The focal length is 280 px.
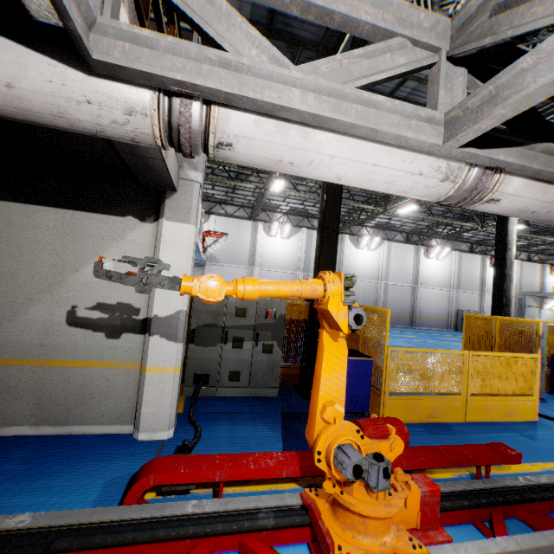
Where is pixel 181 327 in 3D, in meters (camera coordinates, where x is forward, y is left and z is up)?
(4.32, 1.49, -0.79)

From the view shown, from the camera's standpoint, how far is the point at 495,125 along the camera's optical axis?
146 cm

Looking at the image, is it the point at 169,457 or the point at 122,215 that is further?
the point at 122,215

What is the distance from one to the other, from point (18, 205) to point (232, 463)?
4.58 metres

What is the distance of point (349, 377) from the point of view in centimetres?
550

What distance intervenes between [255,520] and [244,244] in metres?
21.4

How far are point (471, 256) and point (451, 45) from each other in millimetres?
32745

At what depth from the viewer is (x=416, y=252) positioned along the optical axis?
88.5ft

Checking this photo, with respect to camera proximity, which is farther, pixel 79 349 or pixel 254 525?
pixel 79 349

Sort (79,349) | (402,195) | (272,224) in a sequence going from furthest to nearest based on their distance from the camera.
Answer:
(272,224) > (79,349) > (402,195)

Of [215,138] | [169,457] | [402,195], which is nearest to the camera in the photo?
[215,138]

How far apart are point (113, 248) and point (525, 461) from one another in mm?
7482

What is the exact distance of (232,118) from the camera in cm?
156

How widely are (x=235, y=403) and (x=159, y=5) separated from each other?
237 inches

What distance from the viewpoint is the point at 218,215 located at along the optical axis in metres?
22.8

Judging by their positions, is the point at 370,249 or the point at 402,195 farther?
the point at 370,249

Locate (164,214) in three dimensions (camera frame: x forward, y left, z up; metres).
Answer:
(4.27, 1.73, 0.97)

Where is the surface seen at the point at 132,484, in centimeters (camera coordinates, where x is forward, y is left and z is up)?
(262, 137, -196)

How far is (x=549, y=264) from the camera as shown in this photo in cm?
3081

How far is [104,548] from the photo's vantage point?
2.26m

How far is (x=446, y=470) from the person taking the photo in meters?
4.10

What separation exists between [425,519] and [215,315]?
15.2ft

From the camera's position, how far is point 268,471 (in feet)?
9.29
